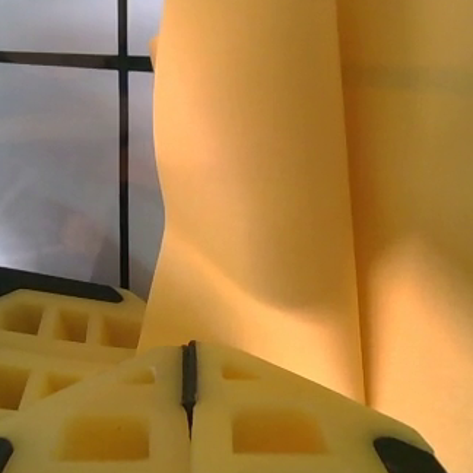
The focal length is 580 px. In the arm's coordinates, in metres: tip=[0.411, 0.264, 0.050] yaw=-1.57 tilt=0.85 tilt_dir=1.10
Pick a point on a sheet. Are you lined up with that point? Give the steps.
Sheet: at (470, 174)
Where the gripper would land, going straight down: (277, 335)
Offset right in the picture ≈ 0.030 m
Offset up in the picture ≈ 0.032 m
Picture right, in the arm's axes = (cos(yaw), sin(yaw)) = (cos(-1.57), sin(-1.57)) = (0.001, -1.000)
Picture up, in the arm's axes = (-sin(yaw), cos(yaw)) = (1.000, 0.001)
Move = offset right * picture right + offset up * picture up = 0.030 * (0.001, -1.000) + 0.032 * (1.000, 0.001) = (0.032, -0.030) m
New position = tip + move = (0.411, 0.264) + (0.032, -0.030) = (0.443, 0.234) m
Distance to move = sqrt(0.032^2 + (-0.030)^2) = 0.044 m
Lined up (within 0.02 m)? 0.044 >= 0.02, so no
